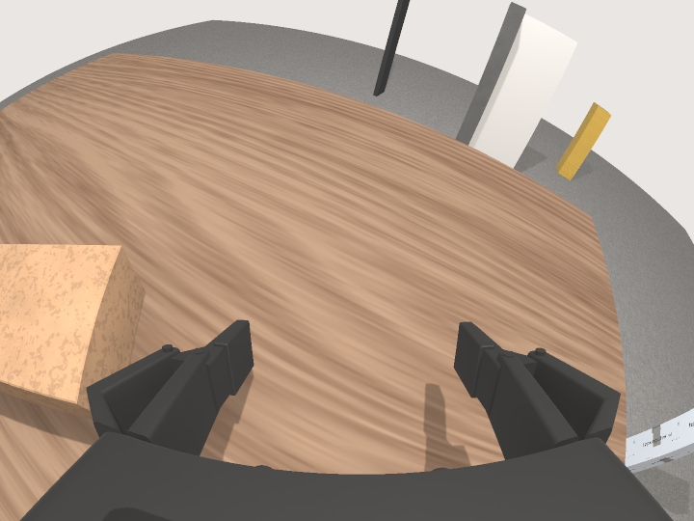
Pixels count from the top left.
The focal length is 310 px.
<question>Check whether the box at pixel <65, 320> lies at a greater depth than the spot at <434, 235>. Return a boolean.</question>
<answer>False</answer>
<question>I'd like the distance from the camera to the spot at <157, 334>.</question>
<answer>It's 15.4 cm away.</answer>
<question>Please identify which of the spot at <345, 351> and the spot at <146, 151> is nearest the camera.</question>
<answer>It's the spot at <345, 351>.</answer>
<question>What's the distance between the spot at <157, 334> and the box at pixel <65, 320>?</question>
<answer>Roughly 5.9 cm.</answer>
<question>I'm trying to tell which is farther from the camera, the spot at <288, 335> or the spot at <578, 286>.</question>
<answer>Looks like the spot at <578, 286>.</answer>
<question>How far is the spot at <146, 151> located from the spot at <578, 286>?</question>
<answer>46.3 cm</answer>
